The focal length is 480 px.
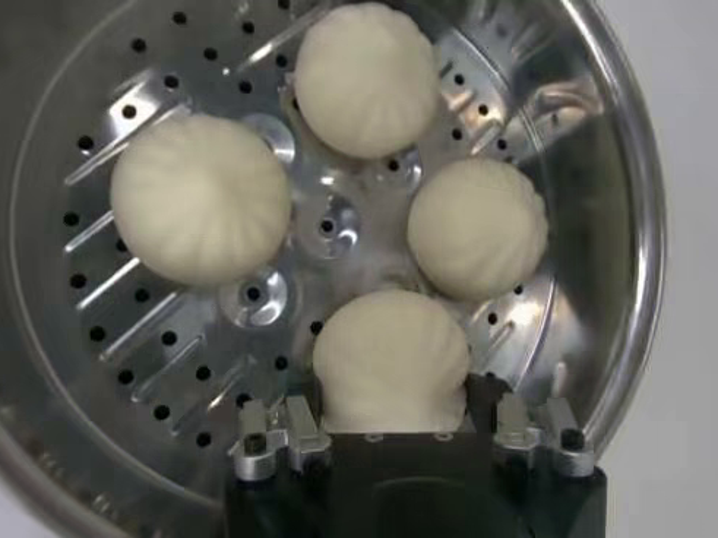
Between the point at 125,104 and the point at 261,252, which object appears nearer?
the point at 261,252

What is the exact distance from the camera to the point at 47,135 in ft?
0.714

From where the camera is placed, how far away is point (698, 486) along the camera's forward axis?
12.75 inches

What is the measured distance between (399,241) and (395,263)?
1.2cm

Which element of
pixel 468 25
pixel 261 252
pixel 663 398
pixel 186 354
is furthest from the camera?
pixel 663 398

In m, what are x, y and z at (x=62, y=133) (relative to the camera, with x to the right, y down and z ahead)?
(-0.133, -0.061, 0.220)

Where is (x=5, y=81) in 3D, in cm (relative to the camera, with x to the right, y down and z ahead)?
(-13.8, -7.3, 19.3)

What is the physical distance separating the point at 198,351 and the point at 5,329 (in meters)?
0.075

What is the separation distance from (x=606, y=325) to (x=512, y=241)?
63 mm

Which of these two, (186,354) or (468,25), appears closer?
(186,354)

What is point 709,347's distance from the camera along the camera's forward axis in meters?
0.337

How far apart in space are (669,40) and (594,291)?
282 millimetres

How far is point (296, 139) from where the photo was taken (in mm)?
252

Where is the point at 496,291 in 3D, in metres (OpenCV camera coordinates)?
(0.068, 0.011, 0.235)

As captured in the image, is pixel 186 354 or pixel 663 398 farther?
pixel 663 398

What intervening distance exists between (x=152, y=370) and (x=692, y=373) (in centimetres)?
35.4

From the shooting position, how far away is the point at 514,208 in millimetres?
225

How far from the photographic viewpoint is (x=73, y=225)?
0.220 m

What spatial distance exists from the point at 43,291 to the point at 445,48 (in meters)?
0.237

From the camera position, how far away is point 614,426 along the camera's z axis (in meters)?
0.206

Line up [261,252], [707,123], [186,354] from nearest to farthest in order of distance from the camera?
[261,252] → [186,354] → [707,123]

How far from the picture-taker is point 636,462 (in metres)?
0.320

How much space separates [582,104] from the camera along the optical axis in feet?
0.804
